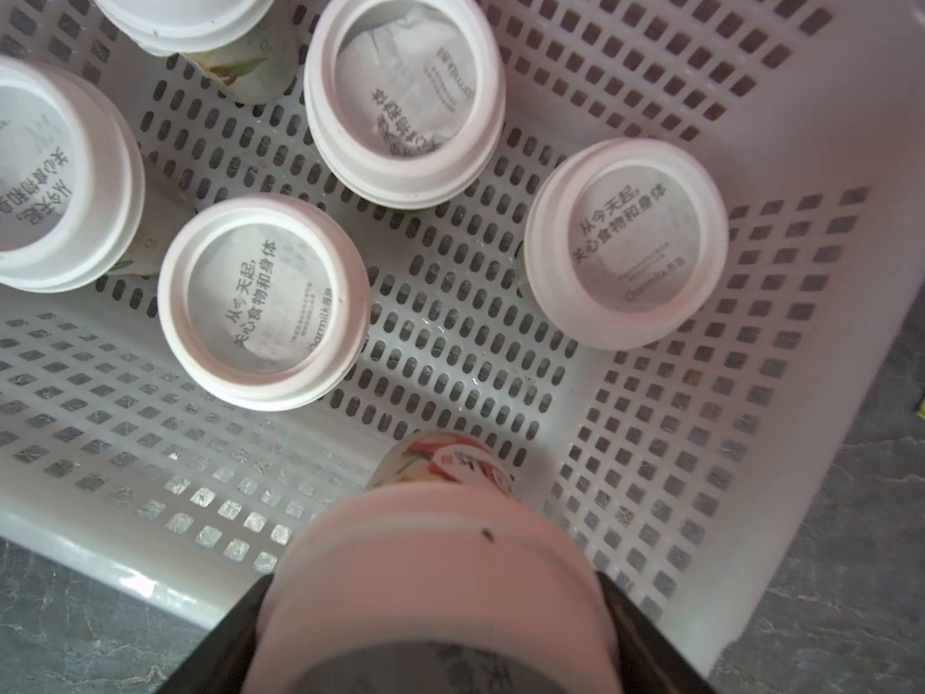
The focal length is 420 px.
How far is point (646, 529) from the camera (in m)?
0.169
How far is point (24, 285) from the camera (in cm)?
14.6
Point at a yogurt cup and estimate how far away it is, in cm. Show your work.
Pixel: (264, 283)
Opposite edges: (158, 302), (368, 302)
Apparent size = 368 - 158 = 210 px
Real size ≈ 6.8 cm
Depth = focal length · real size / apparent size = 420 · 6.8 / 210 = 13.6 cm
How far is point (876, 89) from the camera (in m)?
0.140
